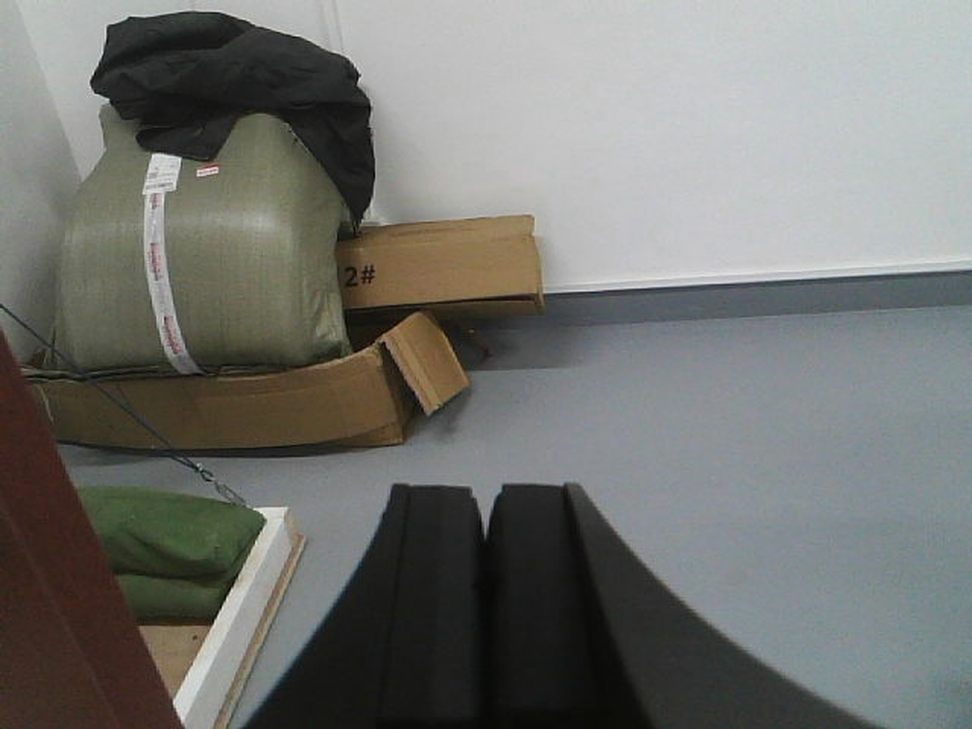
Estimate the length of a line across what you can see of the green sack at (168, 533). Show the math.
Actual size ≈ 14.5 cm
Opposite edges: (164, 576), (173, 494)
Size in pixels = √((173 − 164)² + (576 − 494)²) = 82 px
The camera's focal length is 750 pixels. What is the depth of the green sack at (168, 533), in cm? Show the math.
Depth = focal length × actual size / size in pixels = 750 × 14.5 / 82 = 132.6 cm
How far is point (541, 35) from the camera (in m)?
1.808
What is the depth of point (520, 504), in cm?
12.7
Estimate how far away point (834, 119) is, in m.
1.828
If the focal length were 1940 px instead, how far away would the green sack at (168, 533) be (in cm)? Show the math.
Depth = focal length × actual size / size in pixels = 1940 × 14.5 / 82 = 343.0 cm
